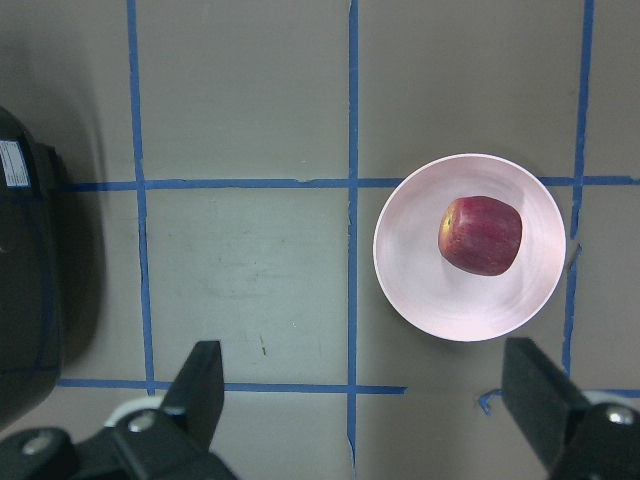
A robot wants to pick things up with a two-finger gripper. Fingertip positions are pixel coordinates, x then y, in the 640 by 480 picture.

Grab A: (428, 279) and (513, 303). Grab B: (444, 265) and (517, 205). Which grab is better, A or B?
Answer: B

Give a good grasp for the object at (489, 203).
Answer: [[435, 223], [522, 246]]

